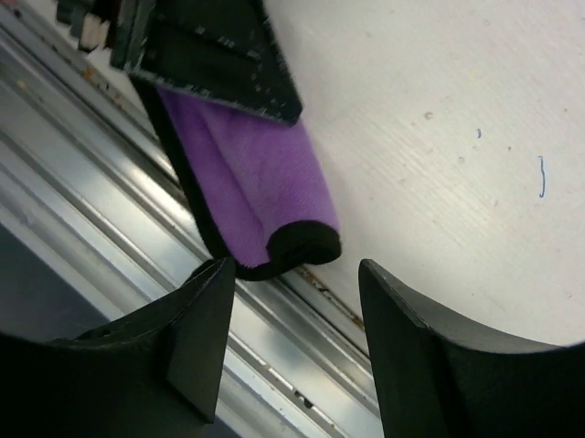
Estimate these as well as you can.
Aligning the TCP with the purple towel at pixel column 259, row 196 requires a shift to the left.
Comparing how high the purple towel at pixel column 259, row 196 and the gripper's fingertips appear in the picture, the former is higher.
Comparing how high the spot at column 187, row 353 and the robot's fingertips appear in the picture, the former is lower.
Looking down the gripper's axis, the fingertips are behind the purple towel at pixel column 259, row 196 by 0.045m.
